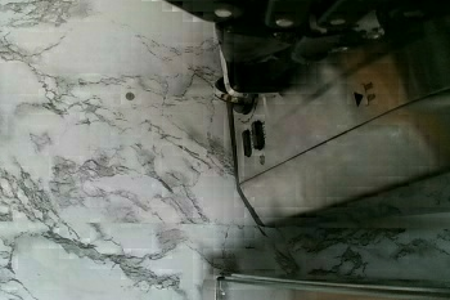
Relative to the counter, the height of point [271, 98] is 0.080m.
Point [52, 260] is 0.000m above the counter.
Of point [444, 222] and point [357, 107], point [357, 107] is higher.
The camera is 0.257m above the counter.
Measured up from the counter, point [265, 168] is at 0.063m.
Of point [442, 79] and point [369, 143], point [442, 79] is higher.
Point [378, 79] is 0.151m above the counter.
